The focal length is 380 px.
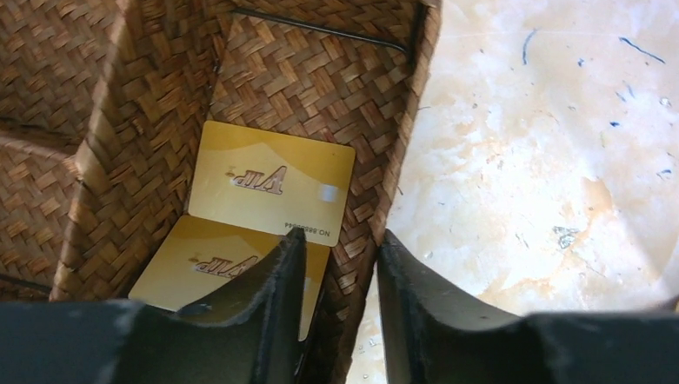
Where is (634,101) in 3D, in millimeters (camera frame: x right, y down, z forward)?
(148, -46, 186)

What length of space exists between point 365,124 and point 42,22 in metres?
0.202

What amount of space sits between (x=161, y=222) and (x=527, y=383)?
0.192 meters

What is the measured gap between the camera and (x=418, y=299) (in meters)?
0.080

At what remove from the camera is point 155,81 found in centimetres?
15.8

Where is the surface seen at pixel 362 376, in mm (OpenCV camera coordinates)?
(13, 100, 204)

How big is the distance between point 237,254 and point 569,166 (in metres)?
0.176

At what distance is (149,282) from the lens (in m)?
0.178

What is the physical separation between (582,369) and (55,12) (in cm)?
29.2

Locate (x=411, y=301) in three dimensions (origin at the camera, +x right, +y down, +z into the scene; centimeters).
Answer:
(1.5, 2.3, 8.0)

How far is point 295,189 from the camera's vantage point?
20.3cm

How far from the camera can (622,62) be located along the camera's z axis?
187 mm

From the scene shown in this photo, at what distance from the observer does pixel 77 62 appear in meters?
0.219

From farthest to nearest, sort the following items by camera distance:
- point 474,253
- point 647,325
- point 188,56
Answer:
1. point 474,253
2. point 188,56
3. point 647,325

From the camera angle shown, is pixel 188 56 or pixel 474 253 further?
pixel 474 253

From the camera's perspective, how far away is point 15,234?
223 mm

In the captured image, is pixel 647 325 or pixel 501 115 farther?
pixel 501 115

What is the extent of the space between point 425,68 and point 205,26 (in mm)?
120

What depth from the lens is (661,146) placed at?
18.5 cm

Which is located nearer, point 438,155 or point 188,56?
point 188,56

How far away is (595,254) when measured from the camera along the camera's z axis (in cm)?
18.9

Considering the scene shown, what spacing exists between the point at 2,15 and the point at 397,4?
0.240 m

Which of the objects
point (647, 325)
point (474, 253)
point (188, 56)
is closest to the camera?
point (647, 325)
